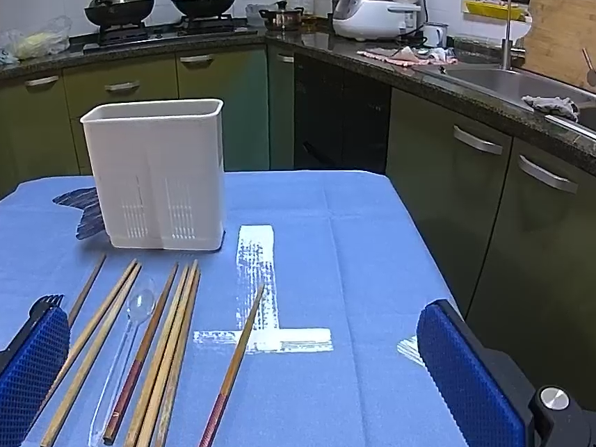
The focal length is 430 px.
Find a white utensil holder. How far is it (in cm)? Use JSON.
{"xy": [158, 179], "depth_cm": 44.5}
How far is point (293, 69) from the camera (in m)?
1.60
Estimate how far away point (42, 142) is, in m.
1.71
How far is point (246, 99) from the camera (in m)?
1.90
